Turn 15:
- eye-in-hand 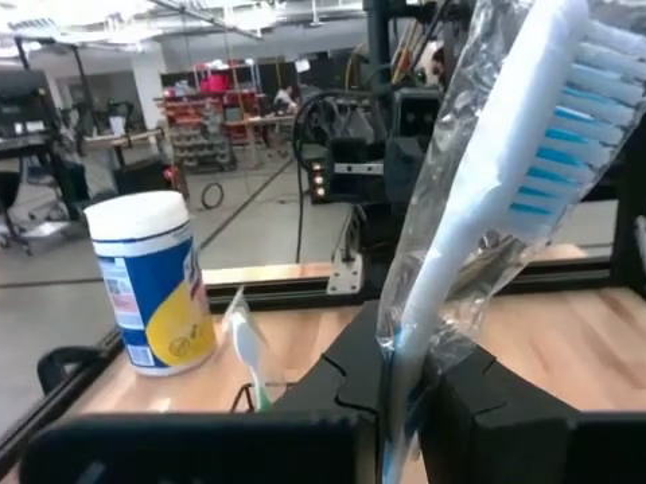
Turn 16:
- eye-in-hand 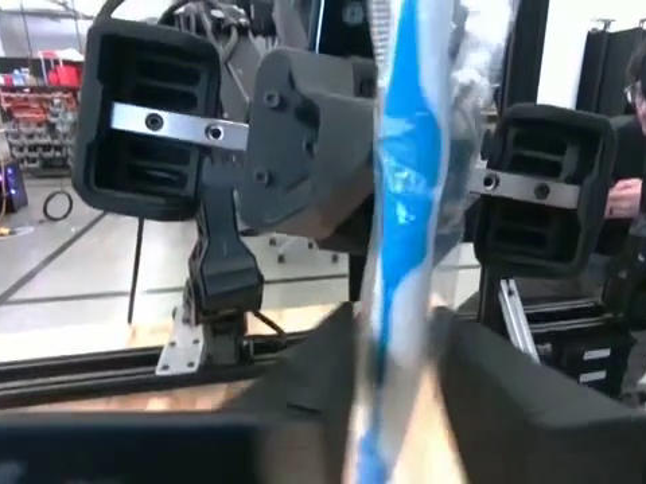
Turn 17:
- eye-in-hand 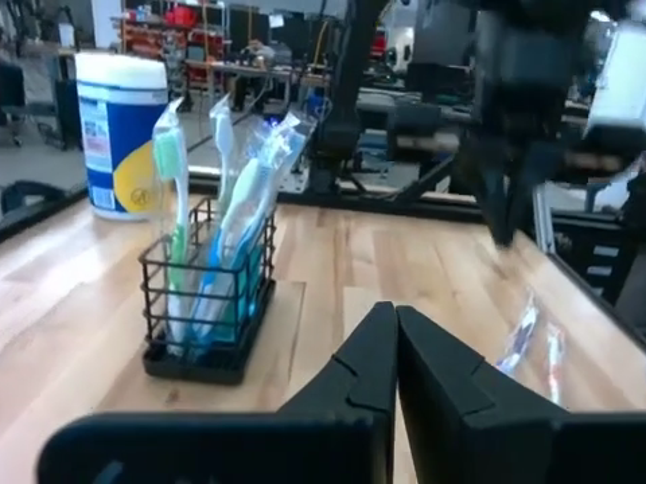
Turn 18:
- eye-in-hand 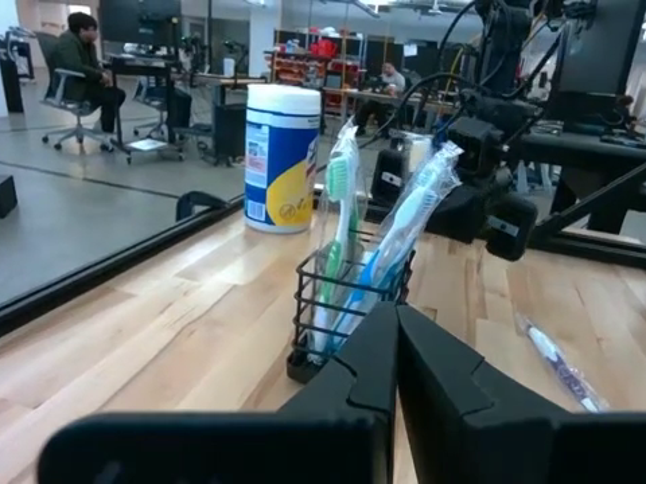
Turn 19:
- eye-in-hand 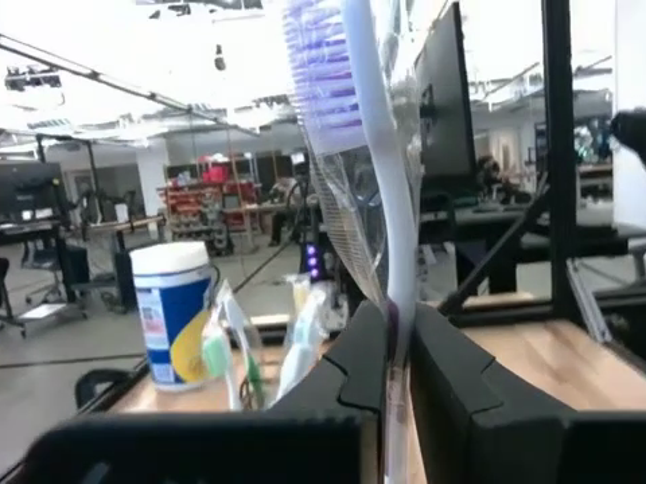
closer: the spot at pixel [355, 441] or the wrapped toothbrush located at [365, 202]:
The spot at pixel [355, 441]
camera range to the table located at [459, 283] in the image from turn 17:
66 cm
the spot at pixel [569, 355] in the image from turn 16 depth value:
75 cm
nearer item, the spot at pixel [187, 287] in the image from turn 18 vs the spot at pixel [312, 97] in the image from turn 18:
The spot at pixel [187, 287] in the image from turn 18
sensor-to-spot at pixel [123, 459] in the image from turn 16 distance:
4 cm
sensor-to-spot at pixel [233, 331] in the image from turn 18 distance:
51 cm
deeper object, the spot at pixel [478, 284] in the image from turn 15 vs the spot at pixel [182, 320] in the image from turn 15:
The spot at pixel [182, 320] in the image from turn 15
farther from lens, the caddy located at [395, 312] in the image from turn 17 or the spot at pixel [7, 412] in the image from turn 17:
The spot at pixel [7, 412] in the image from turn 17
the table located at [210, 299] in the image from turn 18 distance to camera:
58 cm
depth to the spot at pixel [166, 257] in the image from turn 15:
59 cm
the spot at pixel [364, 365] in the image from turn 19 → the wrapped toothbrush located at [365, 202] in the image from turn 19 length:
4 cm
